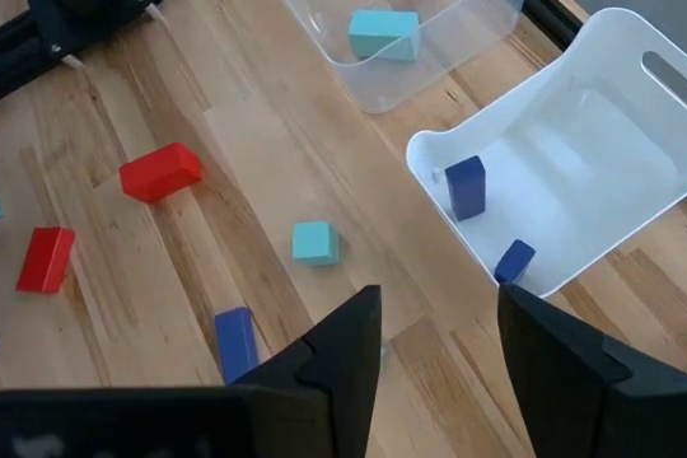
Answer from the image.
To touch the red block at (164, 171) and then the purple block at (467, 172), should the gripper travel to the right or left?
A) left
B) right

B)

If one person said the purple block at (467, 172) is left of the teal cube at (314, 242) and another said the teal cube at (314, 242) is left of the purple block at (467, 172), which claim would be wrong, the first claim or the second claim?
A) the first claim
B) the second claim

A)

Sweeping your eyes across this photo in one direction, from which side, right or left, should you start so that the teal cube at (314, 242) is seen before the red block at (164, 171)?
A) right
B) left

A)

